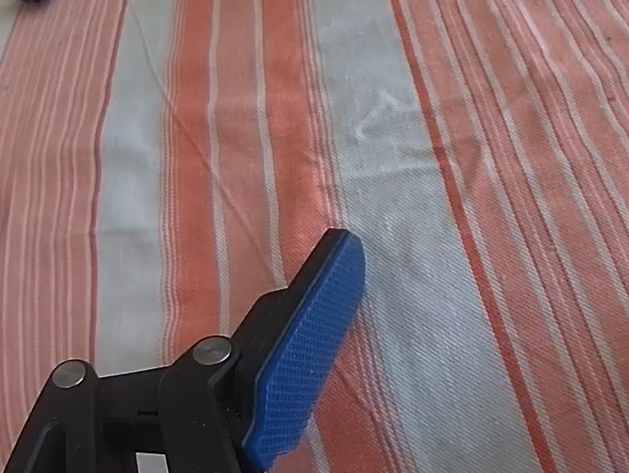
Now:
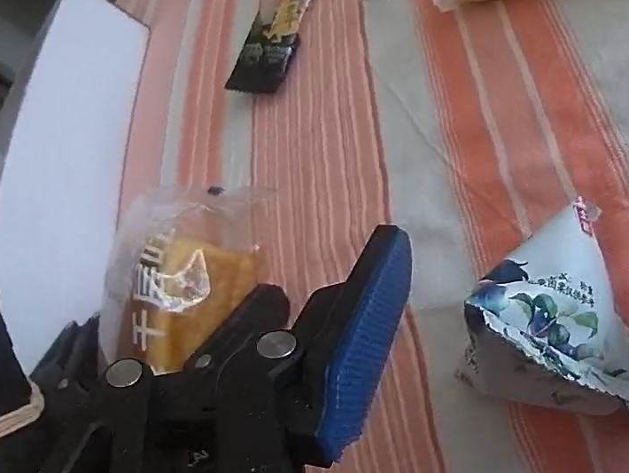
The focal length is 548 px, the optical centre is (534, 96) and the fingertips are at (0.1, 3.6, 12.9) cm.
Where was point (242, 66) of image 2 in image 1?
out of view
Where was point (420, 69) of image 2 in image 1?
[169, 6]
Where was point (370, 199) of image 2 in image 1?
[88, 116]
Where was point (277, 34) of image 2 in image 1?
out of view
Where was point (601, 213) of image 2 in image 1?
[288, 163]
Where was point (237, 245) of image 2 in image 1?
out of view
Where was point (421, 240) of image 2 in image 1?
[119, 163]
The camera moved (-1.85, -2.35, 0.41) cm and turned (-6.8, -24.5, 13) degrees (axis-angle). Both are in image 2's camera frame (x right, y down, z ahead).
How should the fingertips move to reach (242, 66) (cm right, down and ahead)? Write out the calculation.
Match in image 1: out of view, so can't triangulate
Depth ≈ 25.7 cm
Right of the camera ≈ -15.3 cm
Down from the camera ≈ -1.6 cm
Offset = (right, down, depth) − fingertips = (-15.3, -1.6, 25.7) − (0.1, 3.6, 12.9) = (-15.4, -5.2, 12.8) cm
Between the fingers? no
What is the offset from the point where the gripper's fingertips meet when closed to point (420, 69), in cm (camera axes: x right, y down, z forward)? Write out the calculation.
Match in image 1: (169, 6)
Lens distortion: significant, but it mostly cancels in the depth
With the camera's turn undone = (169, 6) rotated by (6.8, 24.5, -13) degrees = (426, 6)
Disparity in y = 6 − 69 = -63 px
Pixels from centre = 6 − 96 = -90 px
Depth = (focal length × move down − pixels from centre × move ahead) / disparity = (548 × (-2.35) − (-90) × 0.41) / (-63) = (-1287.8 − (-36.9)) / (-63) = -1250.9 / (-63) = 19.9 cm
Right of the camera = (x − centre x) × depth / focal length = (420 − 534) × 19.9 / 548 = -4.1 cm
Down from the camera = (y − centre y) × depth / focal length = (69 − 96) × 19.9 / 548 = -1.0 cm
Offset = (right, down, depth) − fingertips = (-4.1, -1.0, 19.9) − (0.1, 3.6, 12.9) = (-4.2, -4.6, 7.0) cm
Between the fingers? no
